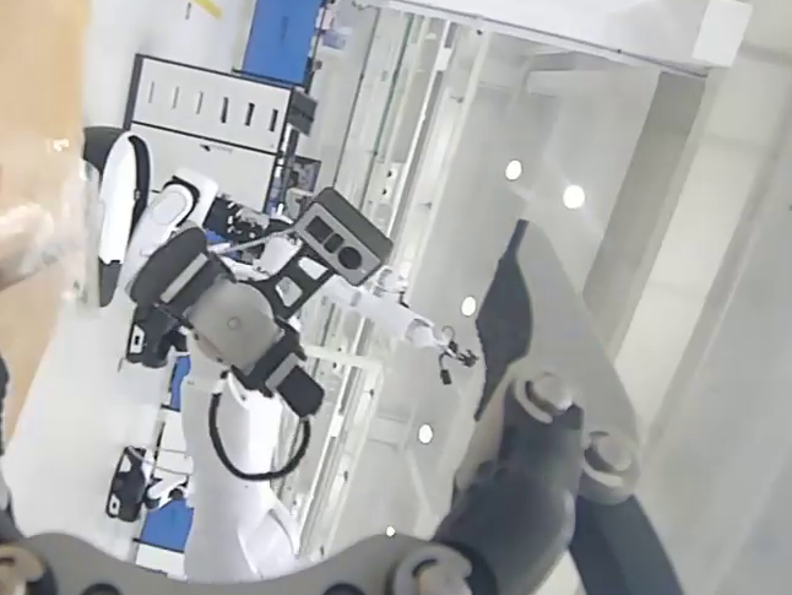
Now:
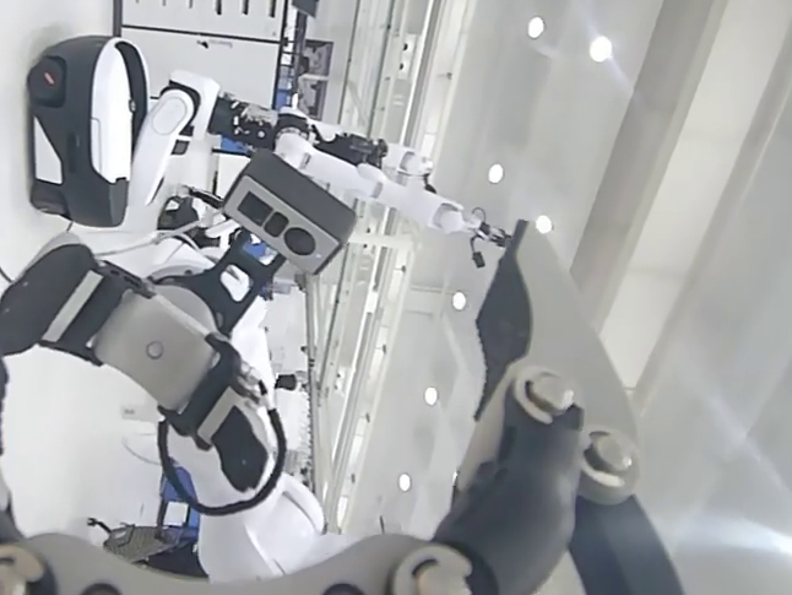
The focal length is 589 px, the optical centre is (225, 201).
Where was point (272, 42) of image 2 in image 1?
[269, 153]
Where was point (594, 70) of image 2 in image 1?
[566, 215]
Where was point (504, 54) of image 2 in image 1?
[481, 192]
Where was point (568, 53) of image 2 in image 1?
[542, 197]
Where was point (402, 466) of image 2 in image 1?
out of view
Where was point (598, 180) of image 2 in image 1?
hidden
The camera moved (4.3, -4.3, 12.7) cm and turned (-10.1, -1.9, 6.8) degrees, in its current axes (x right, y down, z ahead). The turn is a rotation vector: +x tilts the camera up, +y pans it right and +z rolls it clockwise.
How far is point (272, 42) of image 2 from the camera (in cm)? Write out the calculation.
Match in image 1: (269, 153)
Lens distortion: small
Corrected for the turn = (269, 153) rotated by (10.1, 1.9, -6.8) degrees = (278, 39)
Parallax in x = 278 - 272 = 6 px, too small to triangulate
Depth ≈ 289.1 cm
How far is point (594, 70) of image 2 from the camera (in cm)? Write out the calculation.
Match in image 1: (566, 215)
Lens distortion: small
Corrected for the turn = (566, 215) rotated by (10.1, 1.9, -6.8) degrees = (592, 66)
Parallax in y = 66 - 70 = -4 px, too small to triangulate
Depth ≈ 518.9 cm
